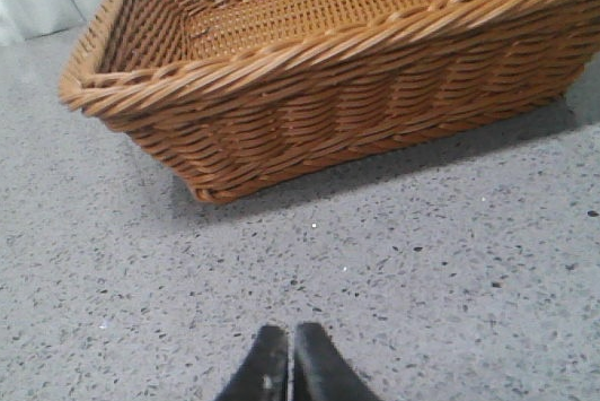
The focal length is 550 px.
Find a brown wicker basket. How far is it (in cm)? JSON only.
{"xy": [342, 76], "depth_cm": 19.2}
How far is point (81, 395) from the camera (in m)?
0.173
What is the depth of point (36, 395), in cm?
17.7
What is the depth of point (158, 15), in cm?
37.3
